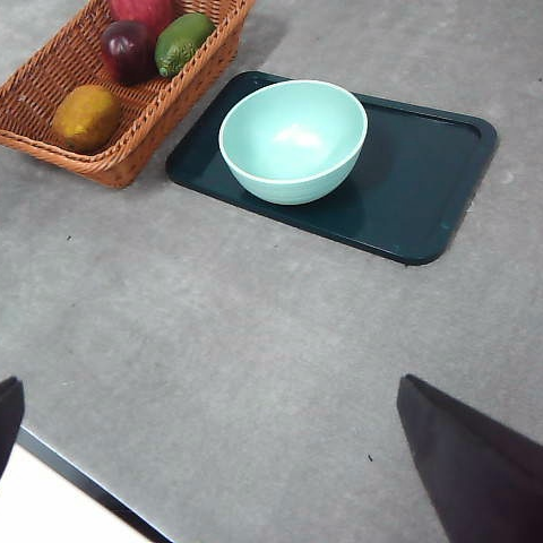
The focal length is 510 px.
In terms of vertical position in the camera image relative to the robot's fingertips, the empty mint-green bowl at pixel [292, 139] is further up.
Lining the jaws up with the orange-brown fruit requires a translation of 12 cm to the left and 3 cm up.
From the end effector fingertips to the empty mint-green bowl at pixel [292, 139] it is 39 cm.
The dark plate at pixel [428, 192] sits 36 cm from the gripper's fingertips.
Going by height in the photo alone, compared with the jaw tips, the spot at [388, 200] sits higher.
